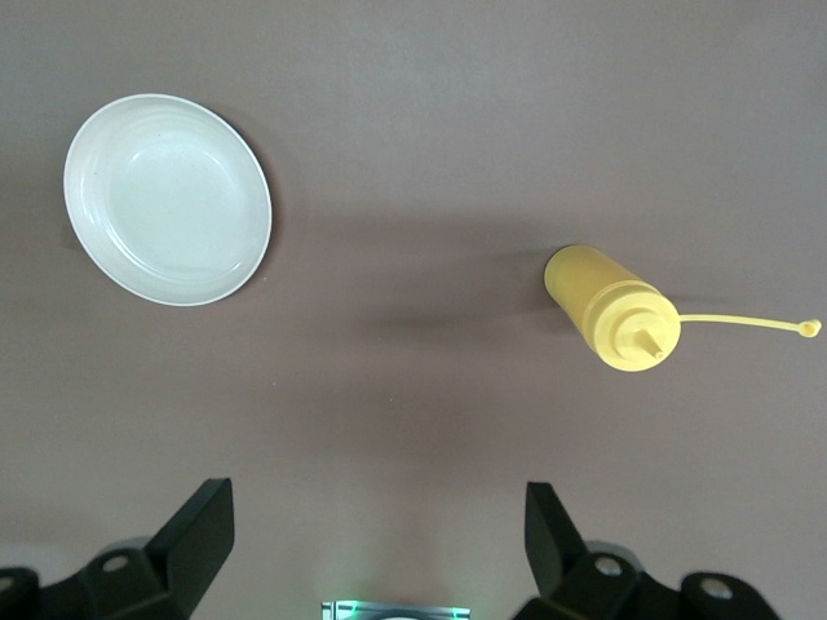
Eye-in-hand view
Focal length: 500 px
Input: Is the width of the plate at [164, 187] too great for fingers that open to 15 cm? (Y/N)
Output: Y.
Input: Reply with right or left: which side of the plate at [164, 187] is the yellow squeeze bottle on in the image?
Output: Right.
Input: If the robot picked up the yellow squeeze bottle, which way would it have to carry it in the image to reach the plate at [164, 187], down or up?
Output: Up.
